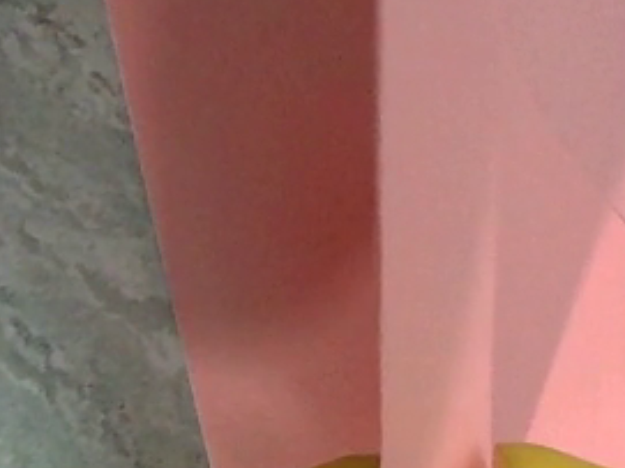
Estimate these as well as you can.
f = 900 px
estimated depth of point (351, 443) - 10.9 cm
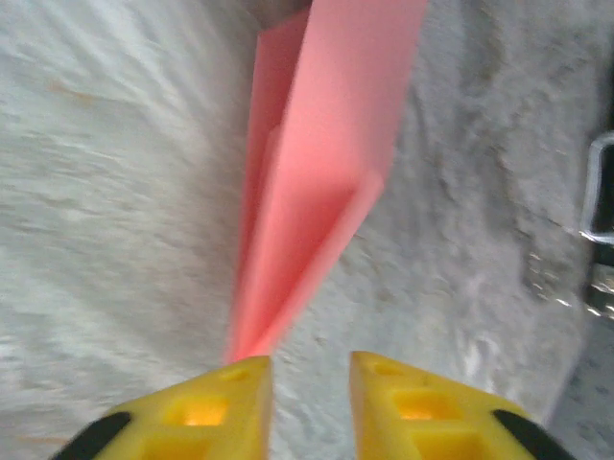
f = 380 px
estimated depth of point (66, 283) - 12.8 cm
